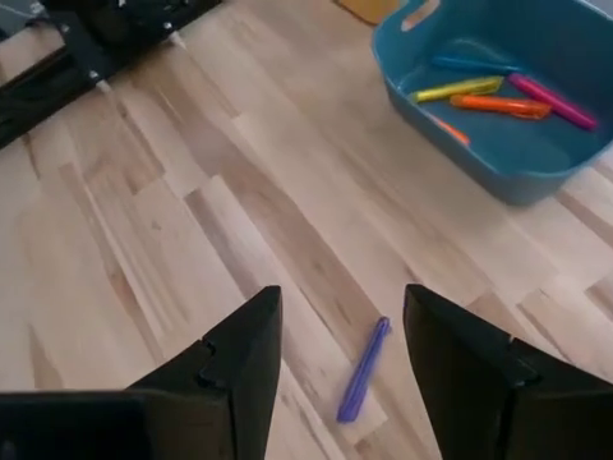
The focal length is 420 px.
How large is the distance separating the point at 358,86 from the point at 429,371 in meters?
0.397

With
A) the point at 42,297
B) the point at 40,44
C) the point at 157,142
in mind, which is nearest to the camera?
the point at 42,297

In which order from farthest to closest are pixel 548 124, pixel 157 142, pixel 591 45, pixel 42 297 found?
pixel 157 142
pixel 42 297
pixel 548 124
pixel 591 45

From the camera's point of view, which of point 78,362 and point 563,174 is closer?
point 563,174

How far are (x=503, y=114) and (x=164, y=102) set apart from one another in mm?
370

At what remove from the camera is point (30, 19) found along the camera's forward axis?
1.972 ft

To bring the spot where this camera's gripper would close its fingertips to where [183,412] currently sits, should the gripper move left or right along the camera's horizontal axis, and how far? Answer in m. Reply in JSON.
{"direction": "left", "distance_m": 0.024}

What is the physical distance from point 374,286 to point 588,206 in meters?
0.191

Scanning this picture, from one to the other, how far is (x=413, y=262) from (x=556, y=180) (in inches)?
4.89

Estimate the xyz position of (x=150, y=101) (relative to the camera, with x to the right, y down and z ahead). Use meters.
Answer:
(-0.186, -0.153, 0.492)

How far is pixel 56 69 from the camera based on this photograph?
525 mm

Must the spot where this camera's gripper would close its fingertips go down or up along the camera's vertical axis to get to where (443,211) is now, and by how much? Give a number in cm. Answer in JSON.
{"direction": "up", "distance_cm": 3.5}

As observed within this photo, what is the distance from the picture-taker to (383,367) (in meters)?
0.328

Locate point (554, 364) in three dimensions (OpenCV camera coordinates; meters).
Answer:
(0.039, 0.021, 0.064)

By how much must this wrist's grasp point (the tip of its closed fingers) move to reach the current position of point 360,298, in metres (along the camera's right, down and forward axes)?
(0.035, 0.039, 0.244)

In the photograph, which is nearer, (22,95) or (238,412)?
(238,412)

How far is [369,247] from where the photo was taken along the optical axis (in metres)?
0.369

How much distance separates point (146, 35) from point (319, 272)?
373 mm

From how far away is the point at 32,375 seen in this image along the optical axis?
0.387 meters

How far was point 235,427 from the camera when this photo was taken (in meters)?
0.063

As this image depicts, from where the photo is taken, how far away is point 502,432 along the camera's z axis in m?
0.061

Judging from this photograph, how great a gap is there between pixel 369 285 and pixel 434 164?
0.131 metres

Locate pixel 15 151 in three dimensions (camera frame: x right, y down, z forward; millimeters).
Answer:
(-357, -97, 505)

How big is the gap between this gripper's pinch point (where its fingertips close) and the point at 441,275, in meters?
0.259

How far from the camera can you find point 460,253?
0.350 m

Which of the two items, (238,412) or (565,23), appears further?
(565,23)

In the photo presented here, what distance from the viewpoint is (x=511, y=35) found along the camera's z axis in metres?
0.392
